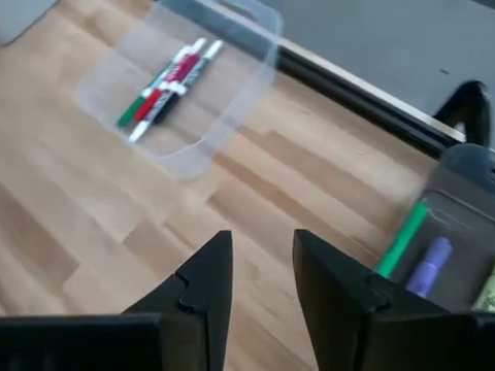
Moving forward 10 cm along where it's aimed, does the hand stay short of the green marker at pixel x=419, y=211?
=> Yes.
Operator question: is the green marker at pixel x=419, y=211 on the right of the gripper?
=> Yes.
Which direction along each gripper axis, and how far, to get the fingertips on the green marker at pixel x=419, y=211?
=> Right: 16.4 cm, then down: 7.9 cm, then forward: 19.2 cm.
